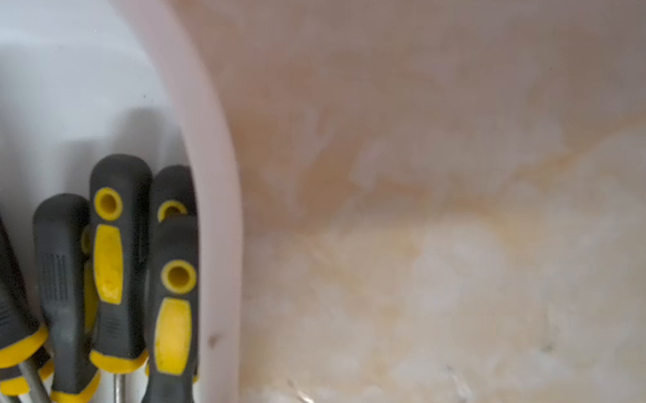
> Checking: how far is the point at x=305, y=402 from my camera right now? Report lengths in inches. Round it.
Around 5 inches
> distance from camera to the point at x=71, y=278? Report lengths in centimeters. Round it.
Around 10 centimeters
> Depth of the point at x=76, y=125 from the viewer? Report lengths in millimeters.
Around 112 millimeters
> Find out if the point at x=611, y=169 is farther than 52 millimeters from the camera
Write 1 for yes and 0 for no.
1
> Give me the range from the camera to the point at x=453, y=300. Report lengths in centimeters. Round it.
Around 13 centimeters
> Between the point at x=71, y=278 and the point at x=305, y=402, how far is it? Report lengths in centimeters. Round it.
Around 8 centimeters
